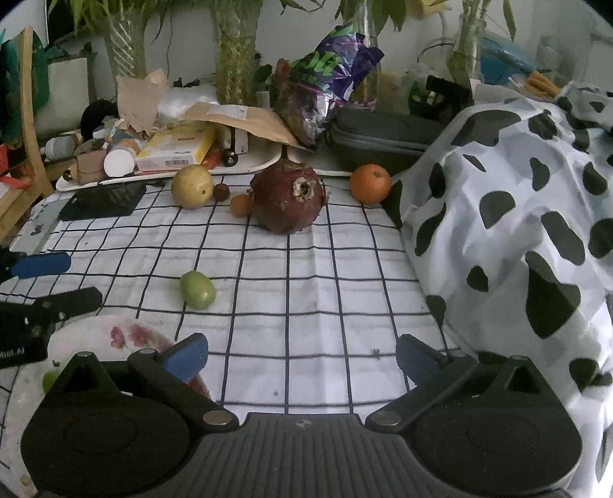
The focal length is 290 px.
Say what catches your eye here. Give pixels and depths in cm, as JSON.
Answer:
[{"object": "small orange fruit", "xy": [241, 205], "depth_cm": 31.4}, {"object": "dark red pomegranate", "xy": [289, 199], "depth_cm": 26.4}, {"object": "dark case", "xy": [383, 130], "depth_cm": 33.3}, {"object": "yellow pear", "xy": [191, 186], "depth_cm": 29.9}, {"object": "cow-print cloth", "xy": [517, 210], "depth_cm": 23.3}, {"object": "foil bag", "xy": [329, 76], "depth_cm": 34.8}]

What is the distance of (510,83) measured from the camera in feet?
1.39

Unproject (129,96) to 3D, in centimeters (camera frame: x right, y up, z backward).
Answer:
(-28.7, 28.0, -34.5)

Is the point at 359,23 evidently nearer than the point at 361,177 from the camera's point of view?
No

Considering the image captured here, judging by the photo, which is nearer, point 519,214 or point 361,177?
point 519,214

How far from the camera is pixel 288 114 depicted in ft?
1.29

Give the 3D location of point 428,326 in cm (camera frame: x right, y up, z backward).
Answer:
(11.1, -5.3, -23.4)

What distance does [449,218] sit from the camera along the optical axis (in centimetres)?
25.2

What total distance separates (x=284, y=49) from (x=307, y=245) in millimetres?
788

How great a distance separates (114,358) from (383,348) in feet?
0.72

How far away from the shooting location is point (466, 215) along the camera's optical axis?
0.807 feet

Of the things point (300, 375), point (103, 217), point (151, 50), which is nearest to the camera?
point (300, 375)

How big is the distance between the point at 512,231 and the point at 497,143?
0.12m

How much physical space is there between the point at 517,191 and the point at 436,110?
10.66 inches

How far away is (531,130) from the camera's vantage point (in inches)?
9.42

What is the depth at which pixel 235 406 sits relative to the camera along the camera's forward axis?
0.18 metres

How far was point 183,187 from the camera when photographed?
0.30 meters

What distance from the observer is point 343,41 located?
0.32 meters
